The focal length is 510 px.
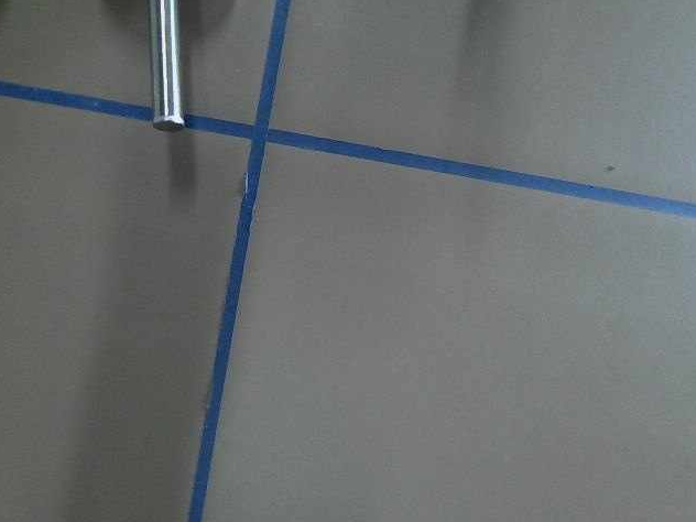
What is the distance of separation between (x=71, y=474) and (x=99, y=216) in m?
0.186

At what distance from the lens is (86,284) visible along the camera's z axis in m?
0.364

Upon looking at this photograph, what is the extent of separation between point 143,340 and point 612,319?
34.5cm

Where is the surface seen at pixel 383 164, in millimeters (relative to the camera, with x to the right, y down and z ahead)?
(26, -70, 371)

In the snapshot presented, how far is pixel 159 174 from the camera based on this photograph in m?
0.365

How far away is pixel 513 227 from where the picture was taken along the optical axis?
375 mm

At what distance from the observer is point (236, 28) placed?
0.365 m

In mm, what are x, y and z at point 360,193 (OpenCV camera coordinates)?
(9, -49, 370)

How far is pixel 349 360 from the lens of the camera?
0.372 m

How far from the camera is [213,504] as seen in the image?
1.213 feet

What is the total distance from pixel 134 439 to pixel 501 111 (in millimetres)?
358

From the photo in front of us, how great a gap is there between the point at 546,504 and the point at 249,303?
0.267 metres

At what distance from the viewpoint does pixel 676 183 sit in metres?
0.380

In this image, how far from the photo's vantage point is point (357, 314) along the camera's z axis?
37.2 centimetres

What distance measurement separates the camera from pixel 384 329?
373 millimetres

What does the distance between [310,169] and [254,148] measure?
0.139 ft

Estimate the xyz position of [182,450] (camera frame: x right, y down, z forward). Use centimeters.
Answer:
(-12.0, 13.7, 36.8)

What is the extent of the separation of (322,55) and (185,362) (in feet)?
0.797
